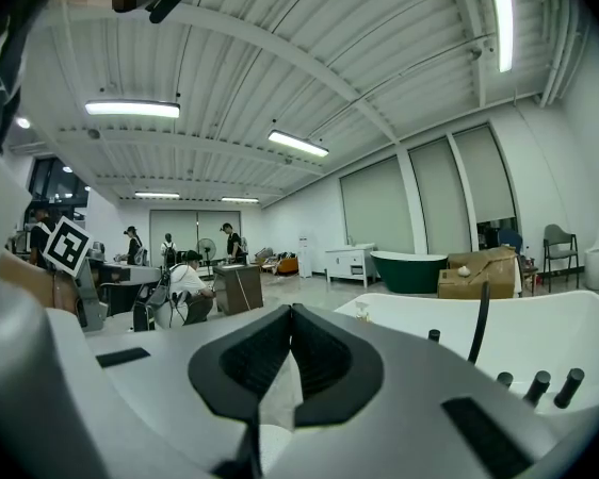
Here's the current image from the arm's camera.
Depth-wise, pixel [302, 181] or pixel [345, 129]: which comes first? Reply in plain English.

It's pixel [345, 129].

Tell me the distance from the camera to pixel [406, 154]. Reply in plain English.

I'd say 8.5 feet.

What's the camera depth reading for pixel [304, 126]? Reply in plain English.

Roughly 7.7 feet.

In this picture, how far from the camera is pixel [288, 109]? Reply in plain English.

That's 6.3 feet.

Judging from the image, how far is pixel [288, 109] from pixel [304, 126]? Reply in plain English.

About 1.6 feet.

How far is pixel [323, 203] from where the picture was taken? Reply in plain English.

That's 14.6 feet.

Depth estimate for pixel [307, 177], please. Reply in plain English.

15.0 feet from the camera.

How far from pixel [307, 177] is pixel [406, 154]? Reply in plain English.

Roughly 9.0 feet.

